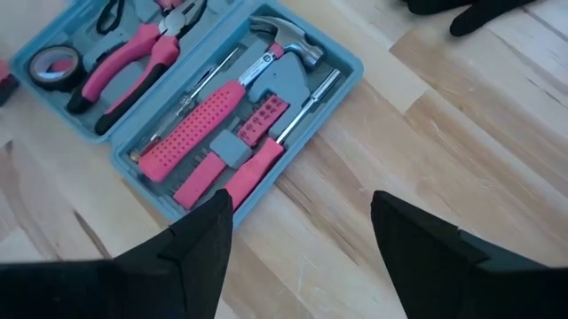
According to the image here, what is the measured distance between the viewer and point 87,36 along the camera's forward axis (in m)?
0.28

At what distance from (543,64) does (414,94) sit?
128 millimetres

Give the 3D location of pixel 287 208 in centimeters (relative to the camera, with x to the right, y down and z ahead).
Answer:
(0.5, 4.1, 24.6)

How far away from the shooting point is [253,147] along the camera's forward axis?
0.801 feet

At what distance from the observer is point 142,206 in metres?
0.25

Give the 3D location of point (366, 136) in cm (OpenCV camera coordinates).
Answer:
(7.6, -2.1, 25.8)

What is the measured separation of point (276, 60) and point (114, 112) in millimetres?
148

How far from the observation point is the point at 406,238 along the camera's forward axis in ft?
0.28

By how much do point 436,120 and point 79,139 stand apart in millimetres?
328

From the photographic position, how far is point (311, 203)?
246 millimetres

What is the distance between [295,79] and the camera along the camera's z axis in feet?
0.82

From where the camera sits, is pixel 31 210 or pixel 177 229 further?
pixel 31 210

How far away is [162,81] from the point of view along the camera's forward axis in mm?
249

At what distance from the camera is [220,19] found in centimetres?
26.3

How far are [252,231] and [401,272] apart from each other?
168 millimetres

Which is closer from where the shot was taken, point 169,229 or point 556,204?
point 169,229

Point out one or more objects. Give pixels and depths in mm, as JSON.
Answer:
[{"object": "hammer", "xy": [268, 55], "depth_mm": 253}]
